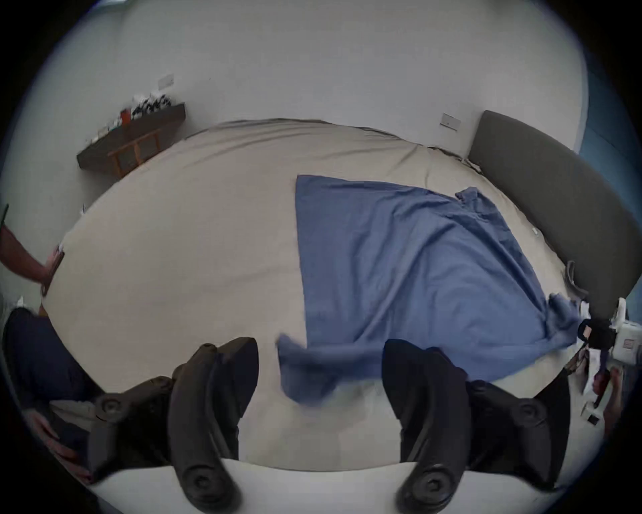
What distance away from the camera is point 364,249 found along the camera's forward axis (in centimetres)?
27.8

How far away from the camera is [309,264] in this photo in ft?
0.816

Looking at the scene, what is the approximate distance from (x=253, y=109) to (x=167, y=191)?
1081 millimetres

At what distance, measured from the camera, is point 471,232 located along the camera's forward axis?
35.8 cm

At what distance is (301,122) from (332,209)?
1.047m

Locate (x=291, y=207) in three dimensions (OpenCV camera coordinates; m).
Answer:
(-0.053, -0.090, 0.333)

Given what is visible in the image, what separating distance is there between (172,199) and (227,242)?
24.1cm

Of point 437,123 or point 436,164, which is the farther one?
point 437,123

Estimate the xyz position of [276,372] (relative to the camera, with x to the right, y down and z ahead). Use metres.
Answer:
(-0.042, 0.107, 0.154)

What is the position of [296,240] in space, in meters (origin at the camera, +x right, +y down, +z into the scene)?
(-0.036, -0.026, 0.278)

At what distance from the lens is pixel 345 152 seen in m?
0.601

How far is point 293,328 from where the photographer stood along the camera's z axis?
0.615 feet

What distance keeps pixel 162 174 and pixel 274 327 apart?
62.7 centimetres

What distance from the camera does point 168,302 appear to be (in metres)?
0.184

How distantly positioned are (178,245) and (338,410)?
0.309 m

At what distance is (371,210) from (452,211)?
0.233 metres

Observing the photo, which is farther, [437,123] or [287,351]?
[437,123]

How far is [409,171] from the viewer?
567 mm

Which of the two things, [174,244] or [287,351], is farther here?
[174,244]

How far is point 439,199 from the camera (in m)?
0.414

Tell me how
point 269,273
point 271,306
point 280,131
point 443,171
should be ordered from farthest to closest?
point 280,131 > point 443,171 > point 269,273 > point 271,306

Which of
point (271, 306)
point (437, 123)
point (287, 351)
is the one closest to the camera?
point (287, 351)

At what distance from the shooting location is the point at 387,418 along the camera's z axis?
0.128 metres
